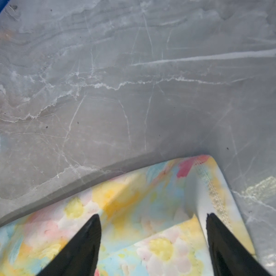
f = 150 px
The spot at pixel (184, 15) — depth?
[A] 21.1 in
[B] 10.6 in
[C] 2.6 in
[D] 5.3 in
D
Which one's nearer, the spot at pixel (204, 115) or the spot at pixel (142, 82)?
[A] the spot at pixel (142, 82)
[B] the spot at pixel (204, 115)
B
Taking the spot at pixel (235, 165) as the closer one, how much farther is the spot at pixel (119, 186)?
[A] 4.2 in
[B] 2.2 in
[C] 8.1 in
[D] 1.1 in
D
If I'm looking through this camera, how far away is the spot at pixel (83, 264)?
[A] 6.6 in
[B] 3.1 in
B
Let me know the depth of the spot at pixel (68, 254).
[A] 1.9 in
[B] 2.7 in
B
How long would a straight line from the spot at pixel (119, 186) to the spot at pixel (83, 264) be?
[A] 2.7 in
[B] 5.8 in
A
